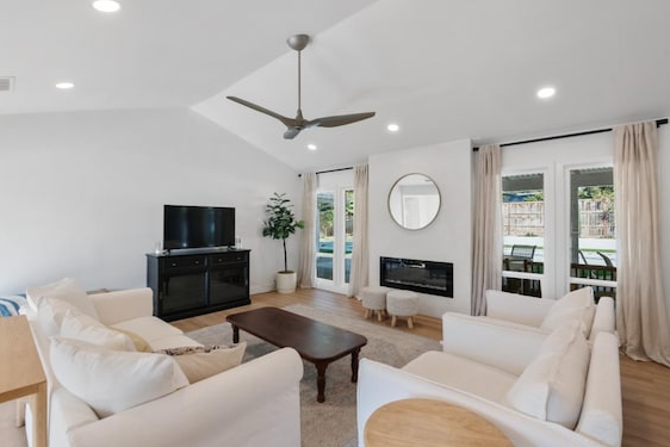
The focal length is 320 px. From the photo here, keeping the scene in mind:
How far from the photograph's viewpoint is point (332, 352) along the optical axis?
2600mm

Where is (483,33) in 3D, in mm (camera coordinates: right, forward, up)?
(1191, 2588, 1526)

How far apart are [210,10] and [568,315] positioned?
10.5ft

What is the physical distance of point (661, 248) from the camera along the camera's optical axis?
327 cm

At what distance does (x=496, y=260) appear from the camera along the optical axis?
426cm

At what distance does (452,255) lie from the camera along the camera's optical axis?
176 inches

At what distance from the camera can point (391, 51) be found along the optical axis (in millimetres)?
2943

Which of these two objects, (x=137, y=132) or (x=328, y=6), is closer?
(x=328, y=6)

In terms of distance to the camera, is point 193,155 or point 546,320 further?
point 193,155

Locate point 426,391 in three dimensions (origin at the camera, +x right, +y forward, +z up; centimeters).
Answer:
(41, 147, -75)

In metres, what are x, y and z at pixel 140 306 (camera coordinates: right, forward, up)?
(-1.88, 3.13, -0.80)

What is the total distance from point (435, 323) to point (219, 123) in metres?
4.56

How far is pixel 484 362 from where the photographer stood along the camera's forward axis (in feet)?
7.65

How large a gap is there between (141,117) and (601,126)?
5.79m

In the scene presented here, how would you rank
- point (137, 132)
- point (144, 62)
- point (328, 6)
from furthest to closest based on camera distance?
point (137, 132)
point (144, 62)
point (328, 6)

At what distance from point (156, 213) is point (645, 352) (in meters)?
6.09

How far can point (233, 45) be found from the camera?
279 centimetres

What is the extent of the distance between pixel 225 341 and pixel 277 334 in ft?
3.55

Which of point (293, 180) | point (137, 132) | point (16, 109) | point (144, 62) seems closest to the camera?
point (144, 62)

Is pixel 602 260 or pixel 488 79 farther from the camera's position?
pixel 602 260

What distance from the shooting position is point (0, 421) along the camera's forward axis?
2.23m

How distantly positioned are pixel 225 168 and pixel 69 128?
2.14 m

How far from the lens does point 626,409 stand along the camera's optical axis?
2483mm
